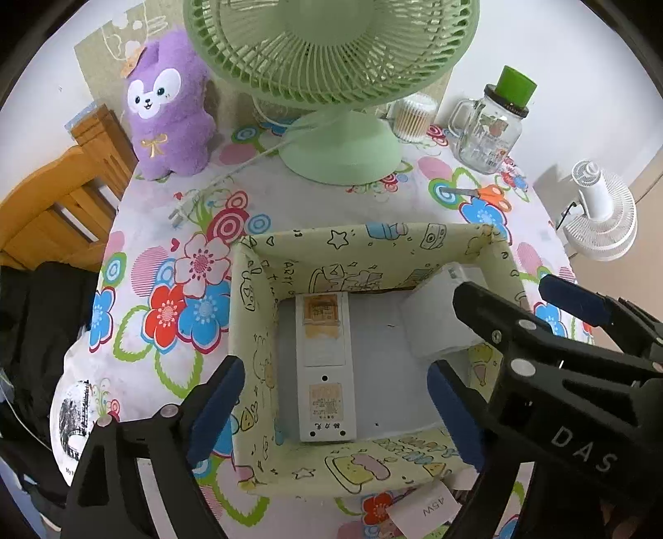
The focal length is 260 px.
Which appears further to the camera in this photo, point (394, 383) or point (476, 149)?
point (476, 149)

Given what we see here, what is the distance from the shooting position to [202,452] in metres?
0.066

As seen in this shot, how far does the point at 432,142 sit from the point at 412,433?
1.372ft

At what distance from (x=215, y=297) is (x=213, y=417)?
0.177 meters

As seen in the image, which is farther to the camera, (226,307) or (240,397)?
(226,307)

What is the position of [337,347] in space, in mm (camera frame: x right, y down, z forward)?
(2, 45, 194)

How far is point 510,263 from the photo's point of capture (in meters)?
0.156

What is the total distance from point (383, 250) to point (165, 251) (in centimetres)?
24.7

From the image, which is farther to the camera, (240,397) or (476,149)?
(476,149)

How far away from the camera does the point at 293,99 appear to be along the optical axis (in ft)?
0.577

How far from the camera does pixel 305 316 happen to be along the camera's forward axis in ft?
0.665

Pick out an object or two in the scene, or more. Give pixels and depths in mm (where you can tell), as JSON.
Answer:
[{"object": "yellow-green patterned storage box", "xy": [439, 236], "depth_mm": 162}, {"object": "purple plush", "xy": [170, 108], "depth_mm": 204}, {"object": "wooden chair", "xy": [54, 212]}, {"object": "white remote-like bar", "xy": [326, 365], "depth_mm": 189}]

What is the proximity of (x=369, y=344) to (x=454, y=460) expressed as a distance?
12.7 cm

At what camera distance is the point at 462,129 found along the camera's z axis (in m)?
0.311

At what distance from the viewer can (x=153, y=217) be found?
269 mm

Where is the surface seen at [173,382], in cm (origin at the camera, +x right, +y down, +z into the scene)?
(-15.6, 9.0, 20.0)

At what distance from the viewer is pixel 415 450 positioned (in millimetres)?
135

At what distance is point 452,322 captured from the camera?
0.526 ft
